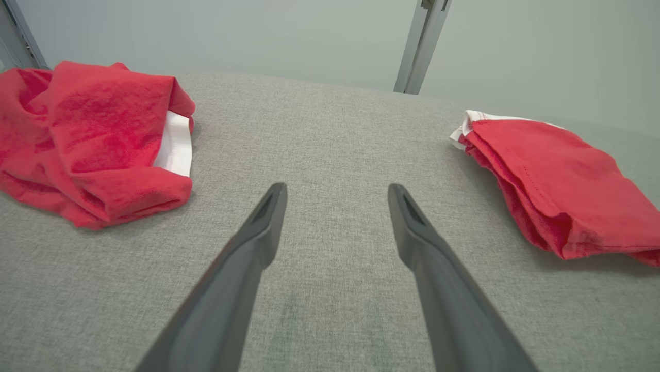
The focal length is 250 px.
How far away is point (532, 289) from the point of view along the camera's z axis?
0.562 ft

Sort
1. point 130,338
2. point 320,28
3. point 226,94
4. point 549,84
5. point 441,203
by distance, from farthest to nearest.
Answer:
point 549,84 → point 320,28 → point 226,94 → point 441,203 → point 130,338

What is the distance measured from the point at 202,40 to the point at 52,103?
1.839 feet

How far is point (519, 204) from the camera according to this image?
0.653ft

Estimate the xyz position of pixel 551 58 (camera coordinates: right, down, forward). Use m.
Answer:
(0.580, -0.318, 0.636)

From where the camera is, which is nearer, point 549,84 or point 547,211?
point 547,211

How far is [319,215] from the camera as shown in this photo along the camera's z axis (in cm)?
19.5

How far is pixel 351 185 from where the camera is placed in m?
0.221

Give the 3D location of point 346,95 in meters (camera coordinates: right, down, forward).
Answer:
(0.023, -0.121, 0.367)

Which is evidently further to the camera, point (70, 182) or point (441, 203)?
point (441, 203)

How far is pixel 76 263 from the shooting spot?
14.9cm

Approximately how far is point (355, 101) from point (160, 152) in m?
0.246

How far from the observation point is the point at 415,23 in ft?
1.967

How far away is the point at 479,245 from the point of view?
7.52 inches

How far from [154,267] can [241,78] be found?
1.004 feet

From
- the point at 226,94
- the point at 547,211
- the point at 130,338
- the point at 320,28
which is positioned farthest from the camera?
the point at 320,28

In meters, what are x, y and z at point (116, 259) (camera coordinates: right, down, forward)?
(-0.136, 0.051, 0.155)

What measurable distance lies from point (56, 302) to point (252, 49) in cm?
64.1

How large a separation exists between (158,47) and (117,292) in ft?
2.311

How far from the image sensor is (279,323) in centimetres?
14.2

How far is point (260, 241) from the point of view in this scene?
0.077 meters

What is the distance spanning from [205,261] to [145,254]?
3.9 centimetres

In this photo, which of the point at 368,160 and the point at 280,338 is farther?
the point at 368,160
